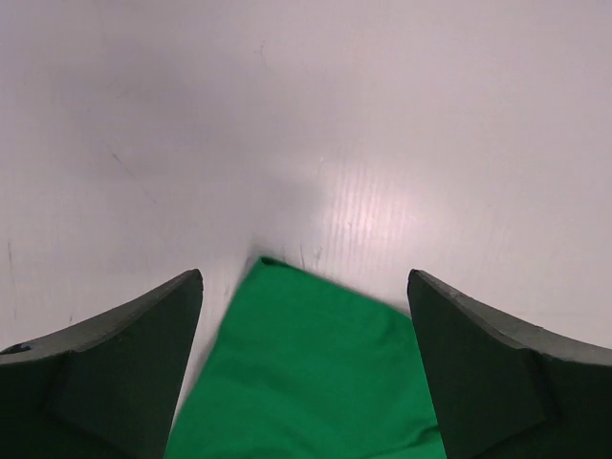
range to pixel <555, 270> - 261 mm
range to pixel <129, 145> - 195 mm
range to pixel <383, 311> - 245 mm
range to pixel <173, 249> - 214 mm
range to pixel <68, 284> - 210 mm
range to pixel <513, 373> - 73 mm
